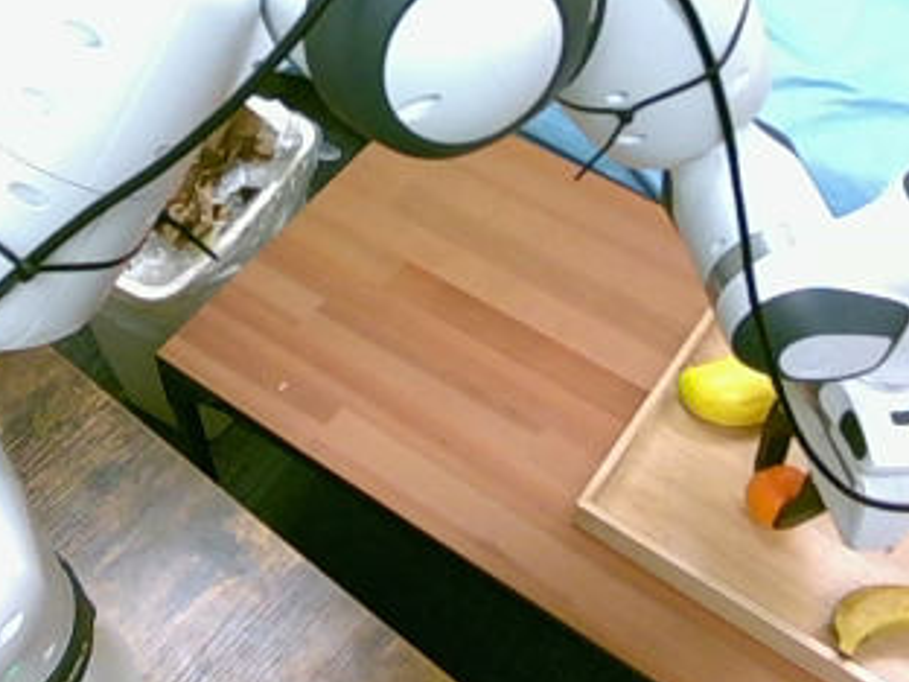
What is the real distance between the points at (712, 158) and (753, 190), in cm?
22.6
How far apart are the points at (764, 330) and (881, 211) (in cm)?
10.6
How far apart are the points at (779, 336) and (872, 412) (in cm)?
12.7
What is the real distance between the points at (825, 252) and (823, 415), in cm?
20.2
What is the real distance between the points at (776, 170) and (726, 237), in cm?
6.0
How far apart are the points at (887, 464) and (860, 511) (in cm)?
6.0
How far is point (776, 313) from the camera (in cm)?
72.0
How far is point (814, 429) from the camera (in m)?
0.887
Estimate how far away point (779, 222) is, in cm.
75.1
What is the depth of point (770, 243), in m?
0.743
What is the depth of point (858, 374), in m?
0.746
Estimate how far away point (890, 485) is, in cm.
79.7
